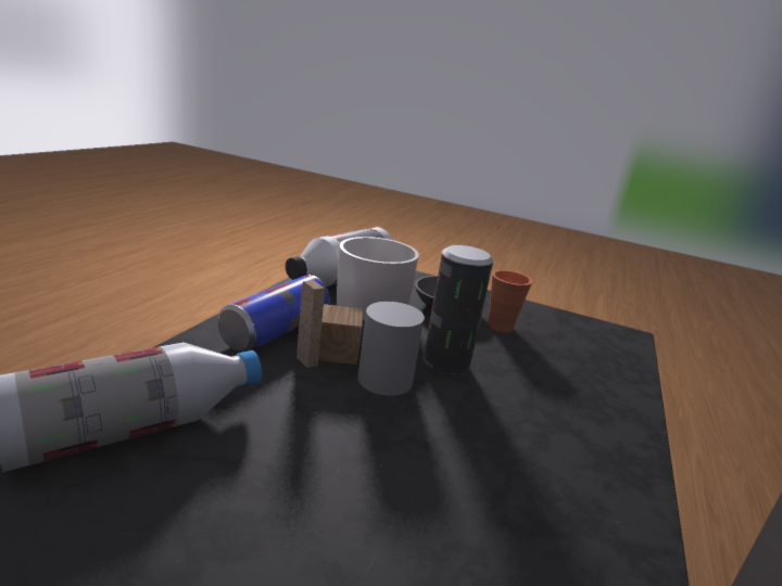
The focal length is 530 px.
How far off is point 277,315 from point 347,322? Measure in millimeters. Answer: 76
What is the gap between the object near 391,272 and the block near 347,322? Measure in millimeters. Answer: 62
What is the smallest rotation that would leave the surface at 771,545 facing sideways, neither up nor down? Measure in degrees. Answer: 0
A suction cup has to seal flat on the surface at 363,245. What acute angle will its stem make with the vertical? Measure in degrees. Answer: 90
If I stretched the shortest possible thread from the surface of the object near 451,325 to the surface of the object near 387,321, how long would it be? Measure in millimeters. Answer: 27
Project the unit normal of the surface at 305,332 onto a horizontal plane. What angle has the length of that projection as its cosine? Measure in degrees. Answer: 1
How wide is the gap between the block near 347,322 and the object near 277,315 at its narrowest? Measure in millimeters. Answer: 21
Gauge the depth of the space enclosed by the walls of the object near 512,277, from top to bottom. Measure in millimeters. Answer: 67
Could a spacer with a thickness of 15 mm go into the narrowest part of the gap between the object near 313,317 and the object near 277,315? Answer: yes
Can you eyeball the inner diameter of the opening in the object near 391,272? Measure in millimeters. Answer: 94
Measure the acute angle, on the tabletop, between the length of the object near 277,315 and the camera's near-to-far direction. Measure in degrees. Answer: 27
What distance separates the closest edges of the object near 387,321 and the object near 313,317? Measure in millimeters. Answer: 44
